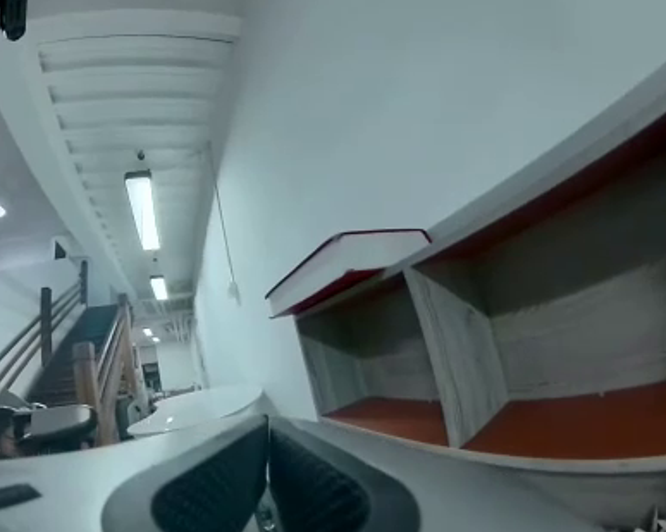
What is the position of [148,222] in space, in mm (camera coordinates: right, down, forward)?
(-1498, -382, 1803)

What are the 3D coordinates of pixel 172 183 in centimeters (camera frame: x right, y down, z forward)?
(-135.7, -74.8, 194.3)

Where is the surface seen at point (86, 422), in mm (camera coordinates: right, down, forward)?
(-251, 167, 170)

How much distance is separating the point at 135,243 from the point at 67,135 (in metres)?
1.668

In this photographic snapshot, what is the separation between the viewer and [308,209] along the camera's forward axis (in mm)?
699

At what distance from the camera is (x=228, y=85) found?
1.207 m

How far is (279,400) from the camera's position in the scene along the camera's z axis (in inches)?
38.87

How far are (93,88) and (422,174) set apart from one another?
1803 millimetres

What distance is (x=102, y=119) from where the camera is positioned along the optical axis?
1.141 meters

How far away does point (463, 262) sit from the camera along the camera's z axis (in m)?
0.329

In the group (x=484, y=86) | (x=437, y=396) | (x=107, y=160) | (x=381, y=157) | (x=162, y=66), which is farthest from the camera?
(x=107, y=160)

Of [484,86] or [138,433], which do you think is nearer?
[484,86]

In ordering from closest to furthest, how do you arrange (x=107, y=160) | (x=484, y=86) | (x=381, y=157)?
(x=484, y=86), (x=381, y=157), (x=107, y=160)

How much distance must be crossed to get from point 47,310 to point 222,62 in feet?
13.933

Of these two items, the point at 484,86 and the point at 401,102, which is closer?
the point at 484,86

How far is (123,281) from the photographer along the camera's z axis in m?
2.868

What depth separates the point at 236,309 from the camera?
1.450 meters

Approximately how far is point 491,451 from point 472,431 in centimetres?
4.2

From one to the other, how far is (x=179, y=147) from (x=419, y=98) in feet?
6.229

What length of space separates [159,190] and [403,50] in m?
2.284

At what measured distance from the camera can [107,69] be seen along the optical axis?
907 mm

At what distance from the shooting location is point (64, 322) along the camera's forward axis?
304.6 centimetres
